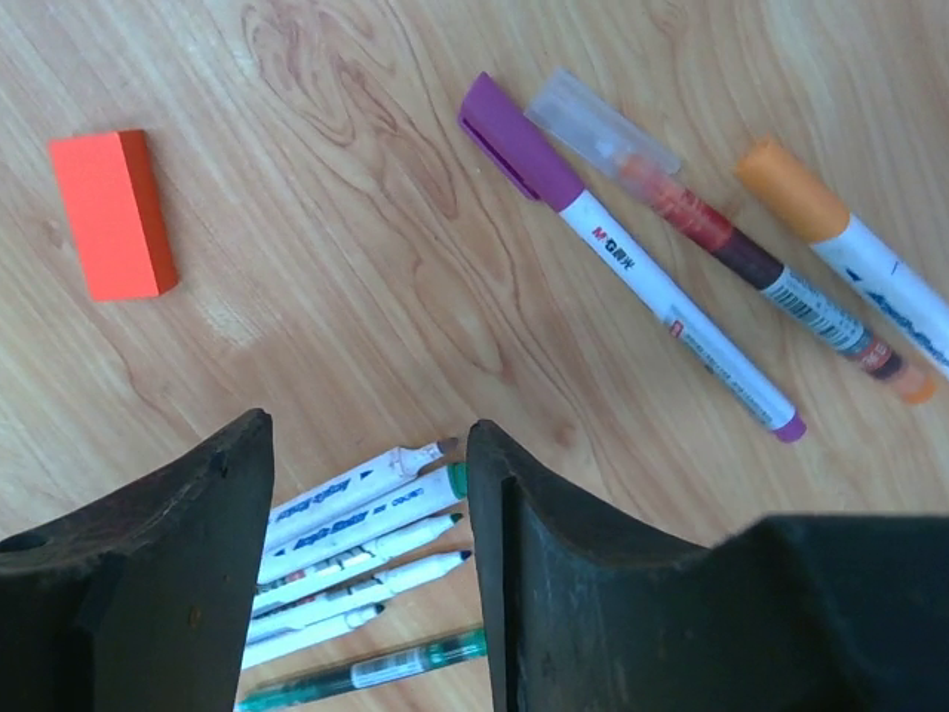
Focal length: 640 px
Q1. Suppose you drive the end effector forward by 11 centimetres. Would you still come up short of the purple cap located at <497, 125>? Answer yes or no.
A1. no

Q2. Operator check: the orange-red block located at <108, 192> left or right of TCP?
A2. left

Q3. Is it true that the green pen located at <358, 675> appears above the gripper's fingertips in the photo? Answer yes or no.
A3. no

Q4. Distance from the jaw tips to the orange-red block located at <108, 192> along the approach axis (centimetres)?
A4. 7.6 centimetres

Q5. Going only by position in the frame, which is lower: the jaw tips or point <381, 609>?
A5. point <381, 609>

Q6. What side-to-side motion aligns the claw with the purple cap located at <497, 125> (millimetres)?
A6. 34 millimetres to the right

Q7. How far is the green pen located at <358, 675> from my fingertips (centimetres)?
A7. 15.0 centimetres

